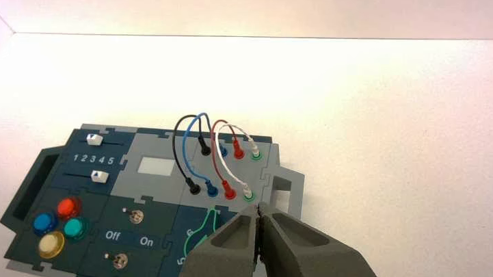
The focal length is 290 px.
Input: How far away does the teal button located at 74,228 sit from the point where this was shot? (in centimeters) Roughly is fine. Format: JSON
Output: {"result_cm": 35}
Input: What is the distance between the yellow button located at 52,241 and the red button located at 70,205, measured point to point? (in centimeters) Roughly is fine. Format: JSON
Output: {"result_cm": 5}
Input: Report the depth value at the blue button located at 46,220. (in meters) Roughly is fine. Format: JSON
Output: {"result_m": 0.36}
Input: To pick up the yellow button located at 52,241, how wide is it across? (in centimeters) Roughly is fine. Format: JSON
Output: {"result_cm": 3}
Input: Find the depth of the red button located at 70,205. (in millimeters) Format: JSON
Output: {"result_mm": 370}
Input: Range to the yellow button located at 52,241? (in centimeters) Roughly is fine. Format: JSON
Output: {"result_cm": 35}
